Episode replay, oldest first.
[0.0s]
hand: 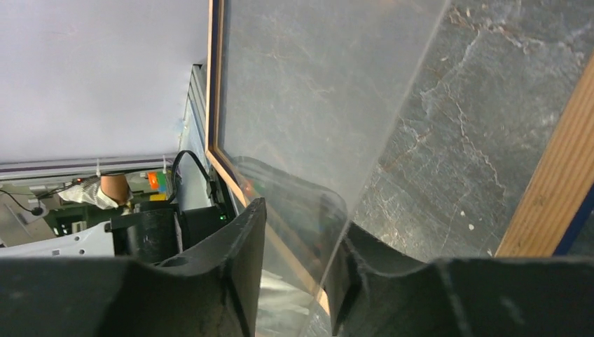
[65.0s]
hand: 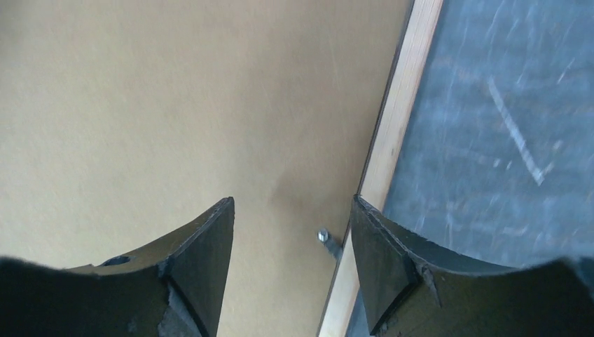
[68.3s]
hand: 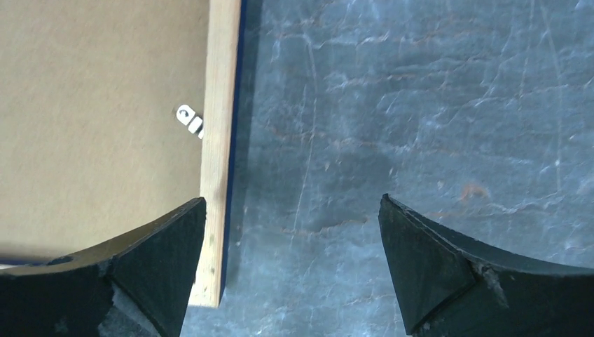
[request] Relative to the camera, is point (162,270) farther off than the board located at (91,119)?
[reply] No
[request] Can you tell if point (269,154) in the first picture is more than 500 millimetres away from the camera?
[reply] No
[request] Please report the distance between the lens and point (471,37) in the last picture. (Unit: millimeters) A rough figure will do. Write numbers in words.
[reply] One hundred sixty-seven millimetres
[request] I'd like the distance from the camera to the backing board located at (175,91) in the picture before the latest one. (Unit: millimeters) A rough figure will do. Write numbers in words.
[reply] Two hundred eight millimetres
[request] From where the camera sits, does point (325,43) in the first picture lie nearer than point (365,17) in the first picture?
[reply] No
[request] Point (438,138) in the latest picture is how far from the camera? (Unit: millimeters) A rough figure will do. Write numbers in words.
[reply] One hundred eighty-one millimetres
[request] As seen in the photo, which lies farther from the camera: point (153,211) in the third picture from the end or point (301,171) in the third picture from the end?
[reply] Point (153,211) in the third picture from the end
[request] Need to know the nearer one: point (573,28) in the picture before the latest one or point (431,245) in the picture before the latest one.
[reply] Point (431,245) in the picture before the latest one
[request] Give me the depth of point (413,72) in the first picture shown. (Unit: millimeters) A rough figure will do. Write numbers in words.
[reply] One hundred sixty-nine millimetres
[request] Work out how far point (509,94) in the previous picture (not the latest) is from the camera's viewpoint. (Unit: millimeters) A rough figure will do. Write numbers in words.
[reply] One hundred eighty-two millimetres
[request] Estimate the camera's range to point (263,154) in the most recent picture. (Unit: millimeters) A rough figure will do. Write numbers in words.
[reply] One hundred eighty-one millimetres
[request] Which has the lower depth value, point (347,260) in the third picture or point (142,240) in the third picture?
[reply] Point (142,240) in the third picture
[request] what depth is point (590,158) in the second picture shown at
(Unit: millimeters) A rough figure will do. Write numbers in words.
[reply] One hundred seventy-eight millimetres
